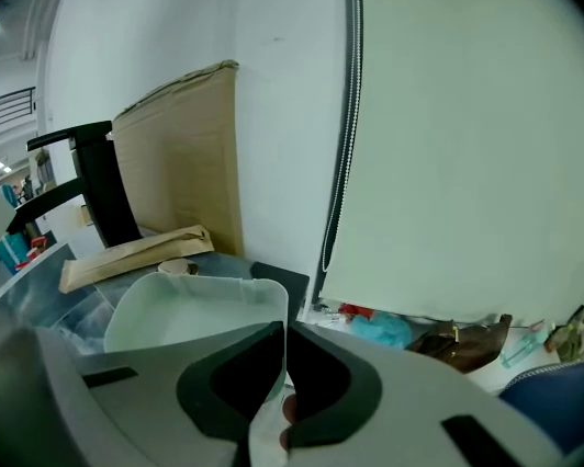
The surface at 415,180 vs the point at pixel 190,308, which is nearer the lens? Return JSON.
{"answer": "point at pixel 190,308"}
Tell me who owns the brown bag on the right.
I can't tell who owns it from the photo.
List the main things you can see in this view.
I can see a pale plastic container, brown cardboard or paper packaging, a black stand-like frame, a pale blind with a beaded chain, a brown bag-like item and the gripper's jaws.
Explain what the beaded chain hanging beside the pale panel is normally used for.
A beaded chain like that is normally pulled to raise or lower a window blind.
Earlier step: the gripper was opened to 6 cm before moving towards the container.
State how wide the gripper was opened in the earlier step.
6 cm
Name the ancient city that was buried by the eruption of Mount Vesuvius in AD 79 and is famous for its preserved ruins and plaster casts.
Pompeii
What's the camera's distance to the surface at 343,158? In inches, please. Return JSON.
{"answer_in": 11.6}
